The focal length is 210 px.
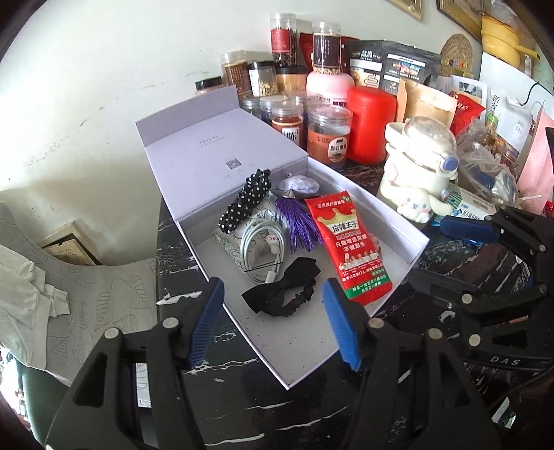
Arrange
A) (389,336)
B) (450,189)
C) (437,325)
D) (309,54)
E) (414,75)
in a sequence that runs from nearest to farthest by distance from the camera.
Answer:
(389,336) < (437,325) < (450,189) < (414,75) < (309,54)

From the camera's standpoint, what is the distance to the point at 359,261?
0.21m

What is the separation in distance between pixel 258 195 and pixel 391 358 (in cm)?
24.0

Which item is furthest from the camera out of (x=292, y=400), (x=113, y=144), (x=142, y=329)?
(x=142, y=329)

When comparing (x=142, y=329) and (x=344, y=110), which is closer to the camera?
(x=344, y=110)

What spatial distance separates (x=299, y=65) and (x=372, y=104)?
0.719 ft

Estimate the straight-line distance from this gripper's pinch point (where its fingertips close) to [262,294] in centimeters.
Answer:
9.9

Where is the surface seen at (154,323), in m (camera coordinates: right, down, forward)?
(-0.338, 0.284, 0.483)

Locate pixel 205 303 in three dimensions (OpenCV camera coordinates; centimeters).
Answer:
(-3.1, 3.7, 8.9)

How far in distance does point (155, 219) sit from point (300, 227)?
1.887 ft

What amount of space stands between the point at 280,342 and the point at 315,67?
491mm

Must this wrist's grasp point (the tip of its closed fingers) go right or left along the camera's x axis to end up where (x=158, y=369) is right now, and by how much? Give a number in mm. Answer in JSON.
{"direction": "left", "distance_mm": 36}

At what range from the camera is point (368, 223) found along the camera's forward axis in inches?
11.35

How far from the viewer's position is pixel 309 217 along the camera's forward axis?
250 mm

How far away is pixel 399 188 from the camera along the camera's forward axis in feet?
0.74

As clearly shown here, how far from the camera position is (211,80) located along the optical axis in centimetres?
37.2

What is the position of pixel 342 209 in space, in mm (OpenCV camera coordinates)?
(83, -16, 247)

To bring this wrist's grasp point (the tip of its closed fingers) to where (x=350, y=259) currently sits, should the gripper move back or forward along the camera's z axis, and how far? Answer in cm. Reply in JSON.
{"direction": "forward", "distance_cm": 7.9}

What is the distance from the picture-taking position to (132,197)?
1.802 feet

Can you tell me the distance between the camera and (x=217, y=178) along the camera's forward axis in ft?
0.96

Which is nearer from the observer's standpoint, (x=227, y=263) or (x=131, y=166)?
(x=227, y=263)

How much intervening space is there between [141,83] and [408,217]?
1.951 feet

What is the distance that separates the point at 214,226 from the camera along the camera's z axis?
29.3 cm

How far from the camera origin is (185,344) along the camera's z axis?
0.209 ft

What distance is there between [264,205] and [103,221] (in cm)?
64.4

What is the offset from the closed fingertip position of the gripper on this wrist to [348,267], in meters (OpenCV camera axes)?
(0.077, 0.011, 0.074)

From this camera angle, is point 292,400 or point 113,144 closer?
point 292,400
